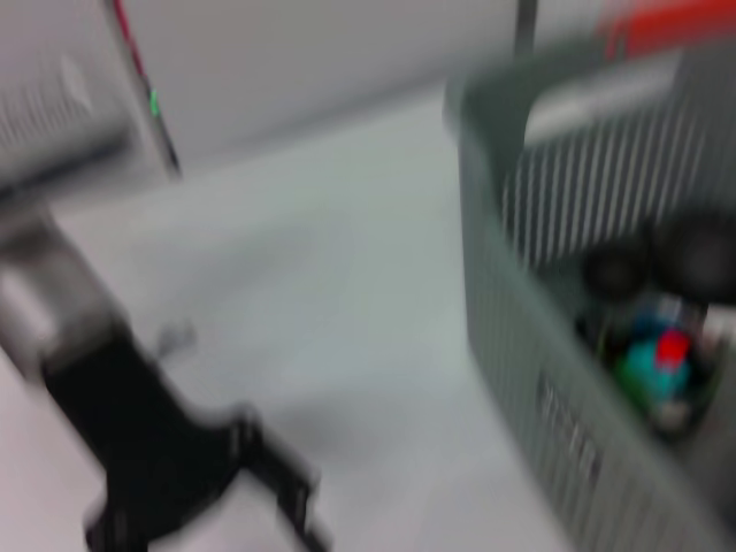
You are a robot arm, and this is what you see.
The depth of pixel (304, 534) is 34.1cm.
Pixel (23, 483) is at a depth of 46.8cm.
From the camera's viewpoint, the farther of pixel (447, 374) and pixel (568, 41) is pixel (447, 374).
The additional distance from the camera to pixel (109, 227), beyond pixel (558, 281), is 9.5cm.
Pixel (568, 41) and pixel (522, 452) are 24.9cm apart.
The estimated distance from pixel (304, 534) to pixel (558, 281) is 27.9cm.
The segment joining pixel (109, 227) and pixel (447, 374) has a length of 33.5cm.
